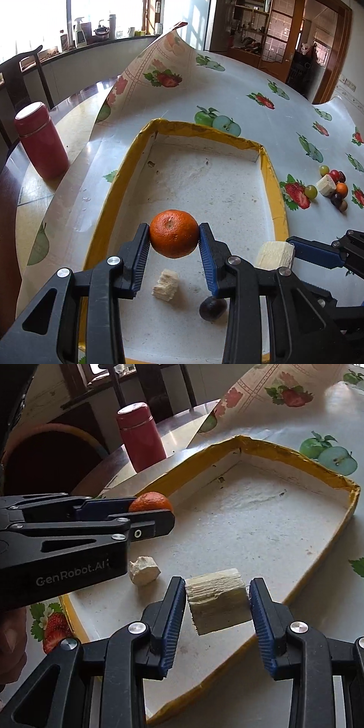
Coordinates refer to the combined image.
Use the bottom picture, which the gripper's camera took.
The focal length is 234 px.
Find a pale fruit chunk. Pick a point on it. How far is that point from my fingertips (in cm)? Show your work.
Where the fingertips would meet: pixel (218, 588), depth ≈ 12.9 cm
Pale fruit chunk: pixel (216, 601), depth ≈ 11.0 cm
Forward = object depth - fingertip depth = 11.0 - 12.9 = -1.9 cm
Right of the fingertips ≈ -0.1 cm
Down from the fingertips ≈ 0.1 cm
Total distance = sqrt(forward^2 + right^2 + down^2) = sqrt((-1.9)^2 + (-0.1)^2 + 0.1^2) = 1.9 cm
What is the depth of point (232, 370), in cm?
114.4
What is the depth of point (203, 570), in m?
0.224
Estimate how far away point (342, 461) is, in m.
0.283
